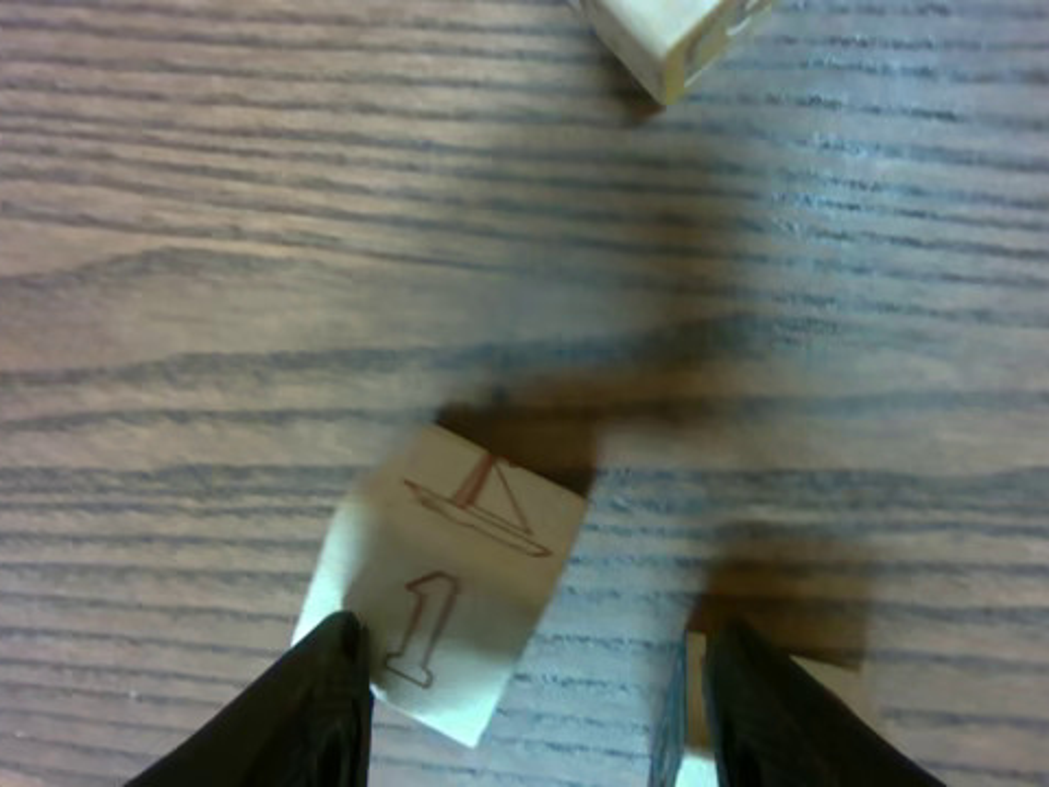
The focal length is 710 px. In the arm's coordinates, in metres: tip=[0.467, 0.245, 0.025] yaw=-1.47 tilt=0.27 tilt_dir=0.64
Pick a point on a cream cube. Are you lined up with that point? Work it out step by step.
Cream cube: pixel (665, 36)
Going straight down, the gripper lands at: (578, 559)
Offset right in the picture ≈ 0.013 m
Offset up in the picture ≈ 0.076 m
Picture right, in the arm's axes = (cos(yaw), sin(yaw)) = (cos(-1.47), sin(-1.47)) = (0.101, -0.995)
Picture up, in the arm's axes = (-sin(yaw), cos(yaw)) = (0.995, 0.101)
Move = offset right * picture right + offset up * picture up = 0.013 * (0.101, -0.995) + 0.076 * (0.995, 0.101) = (0.077, -0.005) m
Goal = tip + move = (0.467, 0.245) + (0.077, -0.005) = (0.544, 0.240) m
Length of the move = sqrt(0.077^2 + (-0.005)^2) = 0.077 m
Lined up (within 0.02 m)? 0.077 >= 0.02, so no
